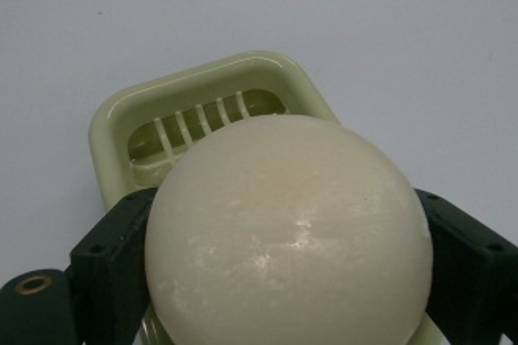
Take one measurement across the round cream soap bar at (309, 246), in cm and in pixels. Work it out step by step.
Physical size: about 6.0 cm
Edges: (147, 246), (430, 246)
Size in pixels = 430 - 147 = 283 px
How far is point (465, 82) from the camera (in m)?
0.17
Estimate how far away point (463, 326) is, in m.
0.07
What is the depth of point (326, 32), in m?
0.18
